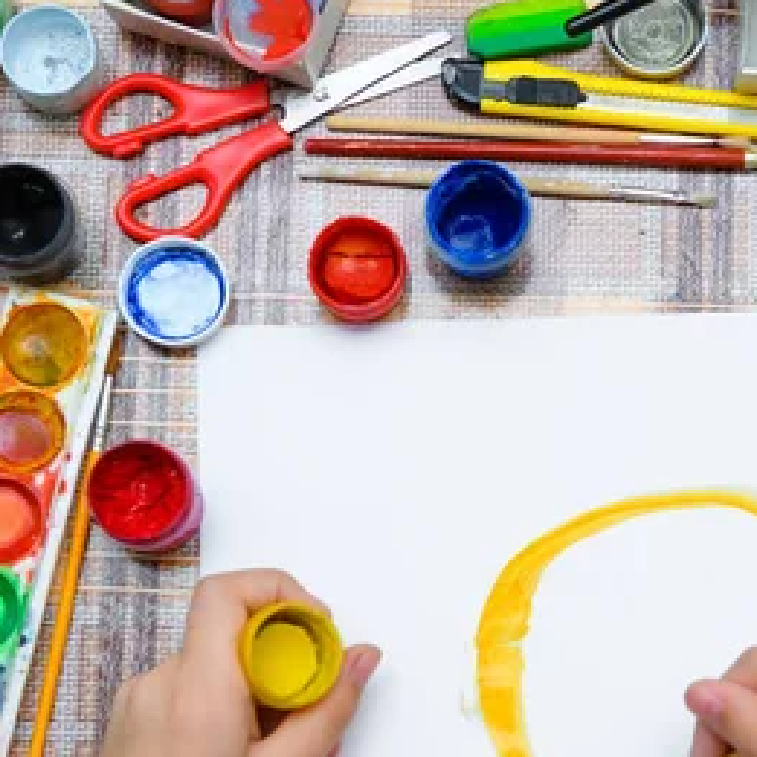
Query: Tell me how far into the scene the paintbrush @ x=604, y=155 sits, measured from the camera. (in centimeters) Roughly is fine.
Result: The depth is 74 cm.
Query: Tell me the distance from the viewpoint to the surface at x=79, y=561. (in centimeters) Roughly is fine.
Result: Somewhere near 72 cm.
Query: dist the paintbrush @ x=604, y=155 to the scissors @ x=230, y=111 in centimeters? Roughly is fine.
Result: I'd say 12 cm.
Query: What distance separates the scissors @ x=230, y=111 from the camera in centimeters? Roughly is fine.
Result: I'd estimate 74 cm.
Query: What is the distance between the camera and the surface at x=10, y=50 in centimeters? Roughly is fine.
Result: Maybe 74 cm.
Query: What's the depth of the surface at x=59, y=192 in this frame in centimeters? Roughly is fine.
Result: I'd say 72 cm.
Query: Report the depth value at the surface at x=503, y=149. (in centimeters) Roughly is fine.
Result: I'd say 74 cm.
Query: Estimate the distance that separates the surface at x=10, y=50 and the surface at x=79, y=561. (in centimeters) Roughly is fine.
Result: About 17 cm.
